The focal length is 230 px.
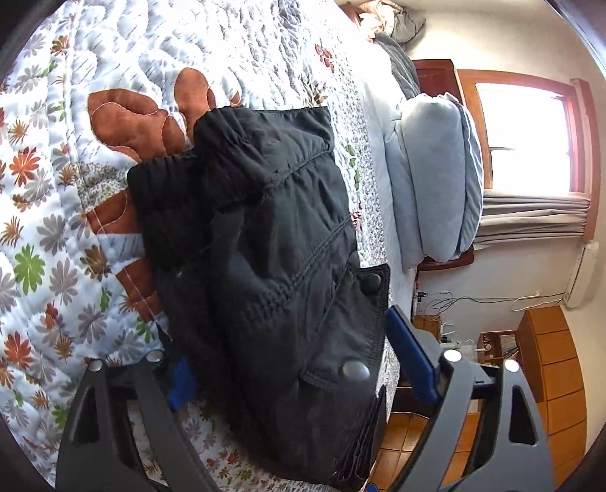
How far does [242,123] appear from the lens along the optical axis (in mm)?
78

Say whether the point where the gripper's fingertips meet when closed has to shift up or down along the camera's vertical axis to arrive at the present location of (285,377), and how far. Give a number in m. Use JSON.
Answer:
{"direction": "down", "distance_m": 0.019}

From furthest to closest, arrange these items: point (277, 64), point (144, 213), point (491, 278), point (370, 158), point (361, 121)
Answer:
point (491, 278) → point (370, 158) → point (361, 121) → point (277, 64) → point (144, 213)

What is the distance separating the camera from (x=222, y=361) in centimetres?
8.1

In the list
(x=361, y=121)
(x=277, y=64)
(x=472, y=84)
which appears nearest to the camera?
(x=277, y=64)

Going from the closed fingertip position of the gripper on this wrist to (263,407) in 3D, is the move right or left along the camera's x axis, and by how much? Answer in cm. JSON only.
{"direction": "left", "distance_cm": 1.8}

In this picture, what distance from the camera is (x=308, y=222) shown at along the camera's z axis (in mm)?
110

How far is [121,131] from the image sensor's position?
2.53 inches

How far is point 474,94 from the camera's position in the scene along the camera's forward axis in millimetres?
1173

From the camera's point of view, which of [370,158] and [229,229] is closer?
[229,229]

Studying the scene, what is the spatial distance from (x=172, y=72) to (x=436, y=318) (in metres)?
2.754

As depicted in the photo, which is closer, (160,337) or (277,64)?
(160,337)

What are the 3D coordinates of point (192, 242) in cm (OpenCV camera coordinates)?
(-4.1, -0.2, 7.9)

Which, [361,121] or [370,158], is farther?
[370,158]

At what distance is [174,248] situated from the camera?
0.247ft

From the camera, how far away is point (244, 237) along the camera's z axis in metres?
0.076

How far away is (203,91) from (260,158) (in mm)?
72

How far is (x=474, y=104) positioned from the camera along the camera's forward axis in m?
1.218

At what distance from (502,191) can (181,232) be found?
2.115 metres

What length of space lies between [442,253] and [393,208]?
0.304m

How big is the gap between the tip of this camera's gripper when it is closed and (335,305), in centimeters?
2.8

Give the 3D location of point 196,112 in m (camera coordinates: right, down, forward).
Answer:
(-0.057, -0.072, 0.098)

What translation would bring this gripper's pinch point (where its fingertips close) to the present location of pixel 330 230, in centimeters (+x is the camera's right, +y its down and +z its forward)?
(1.5, -4.6, 0.6)

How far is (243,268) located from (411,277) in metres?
1.501

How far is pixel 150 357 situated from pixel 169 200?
0.059 metres

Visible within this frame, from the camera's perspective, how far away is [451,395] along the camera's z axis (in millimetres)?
49

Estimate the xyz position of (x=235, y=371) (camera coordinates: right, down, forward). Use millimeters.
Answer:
(-28, 49, 81)
